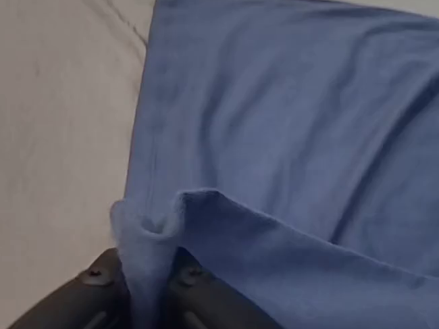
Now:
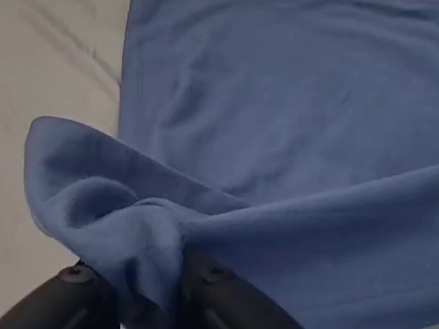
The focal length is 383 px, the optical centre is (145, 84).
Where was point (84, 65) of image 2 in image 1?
[122, 35]
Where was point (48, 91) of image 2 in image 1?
[83, 50]
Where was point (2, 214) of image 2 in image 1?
[15, 146]
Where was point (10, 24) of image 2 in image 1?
out of view
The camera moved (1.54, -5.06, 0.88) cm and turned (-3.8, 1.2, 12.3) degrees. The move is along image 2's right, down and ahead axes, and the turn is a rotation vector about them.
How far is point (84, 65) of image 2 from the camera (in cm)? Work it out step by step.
Same point in image 1: (122, 35)
Lens distortion: small
With the camera's turn undone = (122, 35) rotated by (3.8, -1.2, -12.3) degrees = (101, 16)
Disparity in y = 16 - 65 = -49 px
Pixels from centre = 16 - 84 = -68 px
Depth = (focal length · move down - pixels from centre · move ahead) / disparity = (383 · (-5.06) - (-68) · 0.88) / (-49) = (-1937.98 - (-59.84)) / (-49) = -1878.14 / (-49) = 38.3 cm
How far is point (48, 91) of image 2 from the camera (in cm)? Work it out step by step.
Same point in image 1: (83, 50)
Lens distortion: small
With the camera's turn undone = (83, 50) rotated by (3.8, -1.2, -12.3) degrees = (66, 39)
Disparity in y = 39 - 91 = -52 px
Pixels from centre = 39 - 84 = -45 px
Depth = (focal length · move down - pixels from centre · move ahead) / disparity = (383 · (-5.06) - (-45) · 0.88) / (-52) = (-1937.98 - (-39.6)) / (-52) = -1898.38 / (-52) = 36.5 cm
